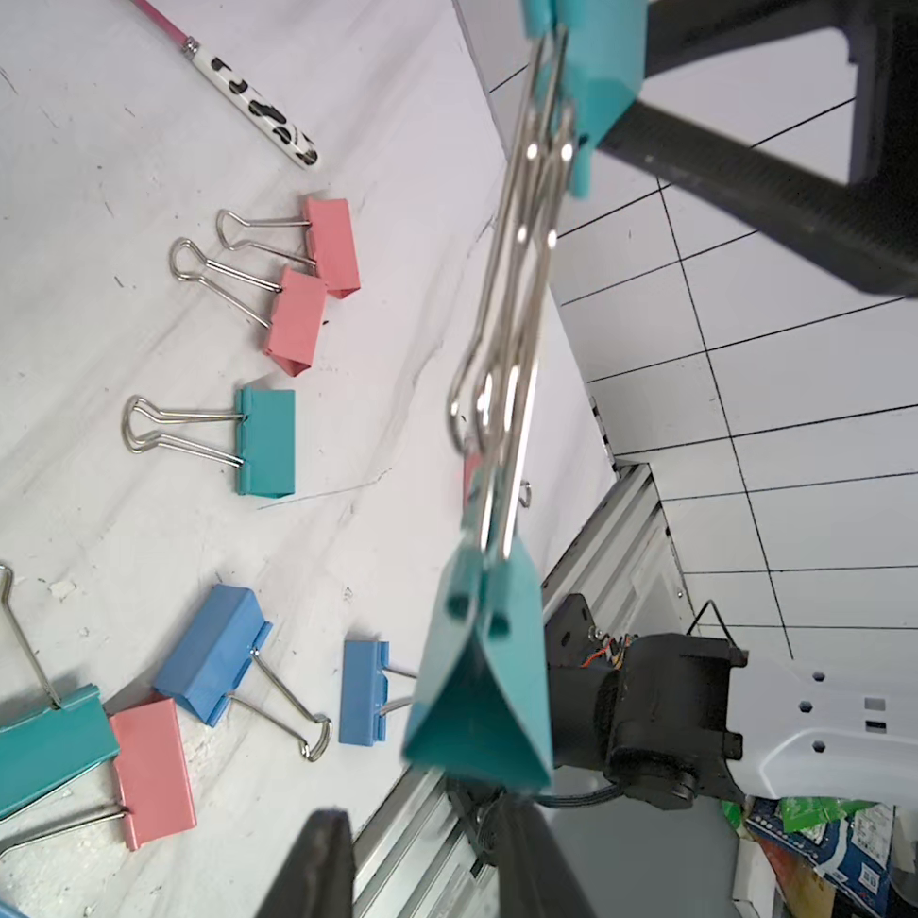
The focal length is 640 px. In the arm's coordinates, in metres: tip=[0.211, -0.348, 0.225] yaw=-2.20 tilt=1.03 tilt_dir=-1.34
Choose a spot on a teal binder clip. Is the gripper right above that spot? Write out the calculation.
Teal binder clip: pixel (2, 769)
Where the gripper would land: (6, 723)
Offset right in the image ≈ 0.000 m
Offset up in the image ≈ -0.014 m
Image right, in the arm's axes = (cos(yaw), sin(yaw)) = (cos(-2.20), sin(-2.20)) = (-0.589, -0.808)
Image up, in the arm's axes = (-sin(yaw), cos(yaw)) = (0.808, -0.589)
Move = offset right · image right + offset up · image up = 0.000 · (-0.589, -0.808) + (-0.014) · (0.808, -0.589) = (-0.011, 0.008) m
New position = tip + move = (0.211, -0.348) + (-0.011, 0.008) = (0.200, -0.340) m
Distance to move = √((-0.011)² + 0.008²) = 0.014 m
Lined up (within 0.02 m)? 0.014 < 0.02, so yes
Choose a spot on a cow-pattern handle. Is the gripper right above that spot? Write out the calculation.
Cow-pattern handle: pixel (210, 64)
Where the gripper would land: (6, 723)
Offset right in the image ≈ 0.051 m
Offset up in the image ≈ 0.288 m
Image right, in the arm's axes = (cos(yaw), sin(yaw)) = (cos(-2.20), sin(-2.20)) = (-0.589, -0.808)
Image up, in the arm's axes = (-sin(yaw), cos(yaw)) = (0.808, -0.589)
Move = offset right · image right + offset up · image up = 0.051 · (-0.589, -0.808) + 0.288 · (0.808, -0.589) = (0.203, -0.211) m
New position = tip + move = (0.211, -0.348) + (0.203, -0.211) = (0.414, -0.559) m
Distance to move = √(0.203² + (-0.211)²) = 0.293 m
Lined up (within 0.02 m)? 0.293 ≥ 0.02, so no
